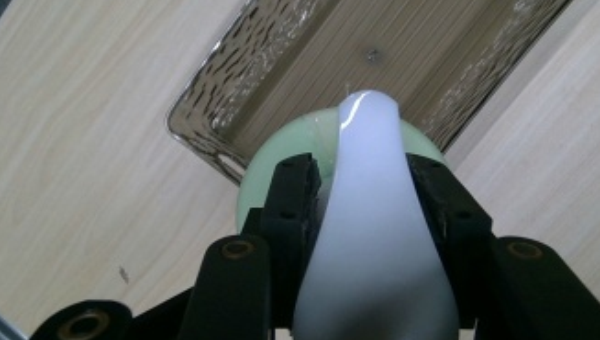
- In terms of distance to the camera, which is greater: pixel (221, 118) or pixel (443, 245)?
- Farther: pixel (221, 118)
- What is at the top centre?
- A brownish see-through tray
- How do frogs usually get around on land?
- Frogs usually hop or jump using their strong back legs.
- How far back from the lens is pixel (232, 92), in inches?
- I'd estimate 13.0 inches.
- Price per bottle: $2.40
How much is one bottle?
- $2.40
- Report the depth value at the bin at (237, 85). (Unit: inches)
- Roughly 13.0 inches.
- what is distance between pixel (175, 190) and the bin at (237, 85)
(Unit: inches)
- I get 4.2 inches.
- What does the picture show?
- A black gripper is around a smooth white and pale green object, above a brownish see-through tray on a light wood-grain surface.
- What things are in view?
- Black gripper jaws, a white and pale green object, a brownish clear tray and a light wood-grain surface.
